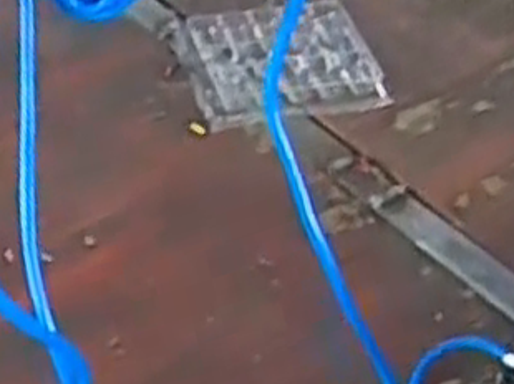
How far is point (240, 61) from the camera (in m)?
1.072
